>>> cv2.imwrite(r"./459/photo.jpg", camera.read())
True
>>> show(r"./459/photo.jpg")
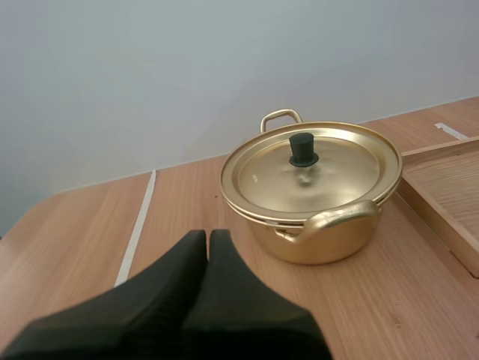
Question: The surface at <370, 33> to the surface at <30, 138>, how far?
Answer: 54.0 cm

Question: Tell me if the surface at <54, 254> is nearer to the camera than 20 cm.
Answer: Nope

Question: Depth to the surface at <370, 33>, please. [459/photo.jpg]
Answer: 41.7 cm

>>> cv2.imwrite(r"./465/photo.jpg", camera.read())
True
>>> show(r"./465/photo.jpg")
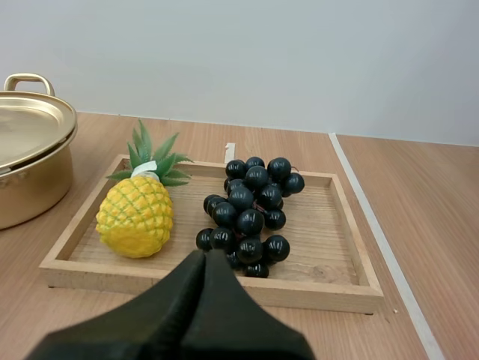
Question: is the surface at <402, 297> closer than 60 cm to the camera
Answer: Yep

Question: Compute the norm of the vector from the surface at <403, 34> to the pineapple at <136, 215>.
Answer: 41.2 cm

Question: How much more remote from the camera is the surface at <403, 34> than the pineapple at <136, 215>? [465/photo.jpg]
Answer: 17.3 cm

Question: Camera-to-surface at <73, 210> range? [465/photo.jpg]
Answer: 29.8 cm

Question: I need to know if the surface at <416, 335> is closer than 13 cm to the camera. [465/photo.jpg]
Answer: Nope

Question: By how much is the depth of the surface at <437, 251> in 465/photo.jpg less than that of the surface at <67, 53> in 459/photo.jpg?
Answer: 10.0 cm

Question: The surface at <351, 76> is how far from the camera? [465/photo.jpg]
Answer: 42.6 cm

